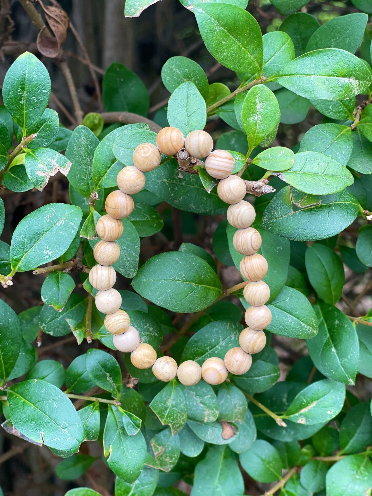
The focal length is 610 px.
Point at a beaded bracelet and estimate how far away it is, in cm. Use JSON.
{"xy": [241, 245], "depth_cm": 18.4}
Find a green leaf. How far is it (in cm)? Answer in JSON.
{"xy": [306, 209], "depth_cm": 18.5}
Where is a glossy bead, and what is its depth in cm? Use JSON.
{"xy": [170, 140], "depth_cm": 17.2}
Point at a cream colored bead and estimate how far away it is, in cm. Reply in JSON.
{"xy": [119, 205], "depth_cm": 18.0}
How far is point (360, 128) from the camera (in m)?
0.195
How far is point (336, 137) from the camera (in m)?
0.191
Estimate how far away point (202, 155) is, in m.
0.174
